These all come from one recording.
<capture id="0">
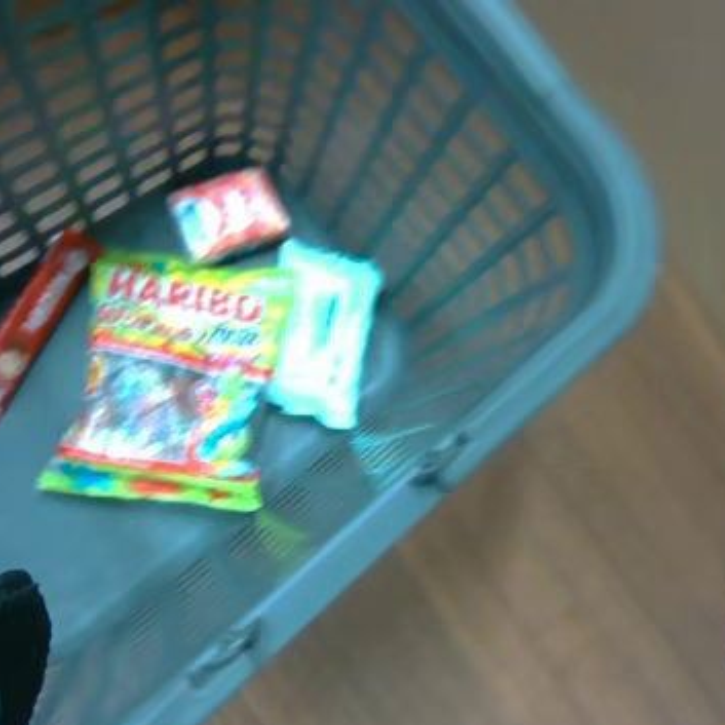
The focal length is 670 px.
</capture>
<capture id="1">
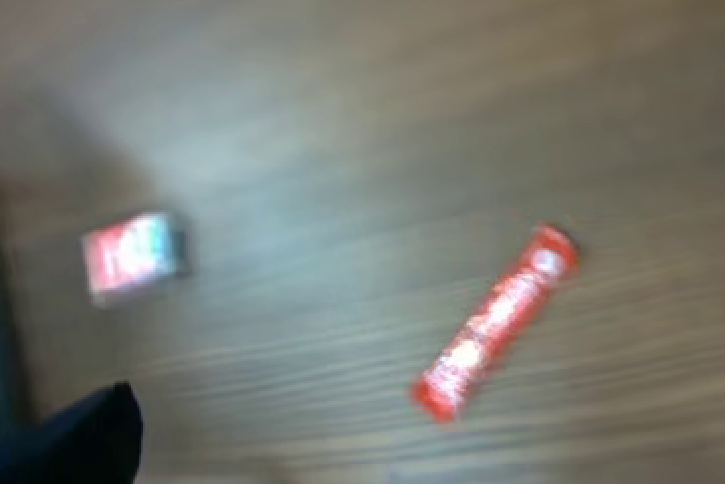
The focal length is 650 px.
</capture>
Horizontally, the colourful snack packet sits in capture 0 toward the left.
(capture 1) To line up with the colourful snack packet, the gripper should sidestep right.
